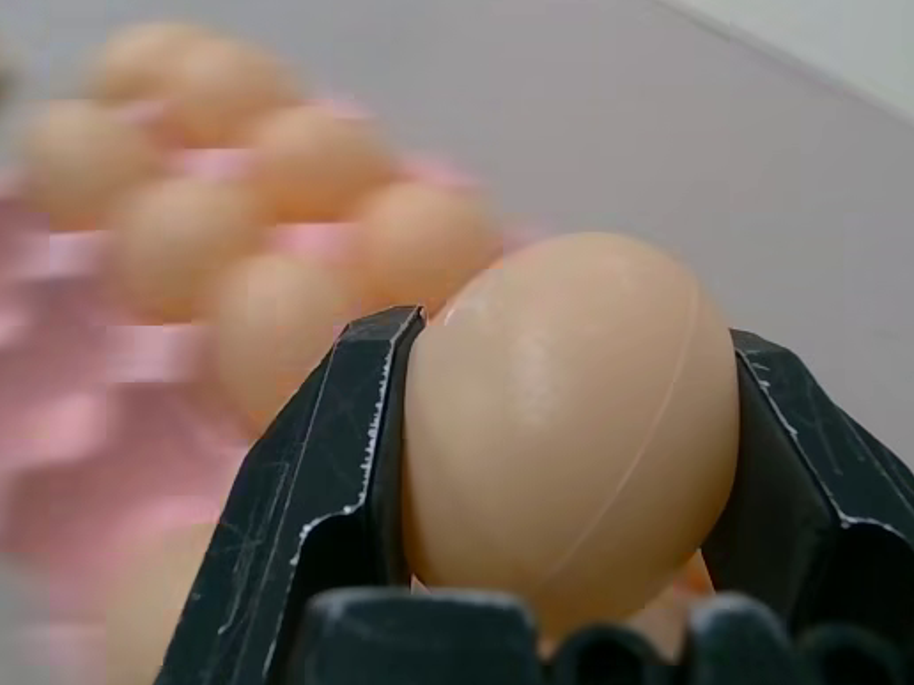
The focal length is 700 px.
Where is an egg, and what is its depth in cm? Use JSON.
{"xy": [565, 423], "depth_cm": 6.6}
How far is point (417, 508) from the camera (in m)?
0.07
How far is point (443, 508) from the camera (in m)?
0.07
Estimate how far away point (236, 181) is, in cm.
18.5
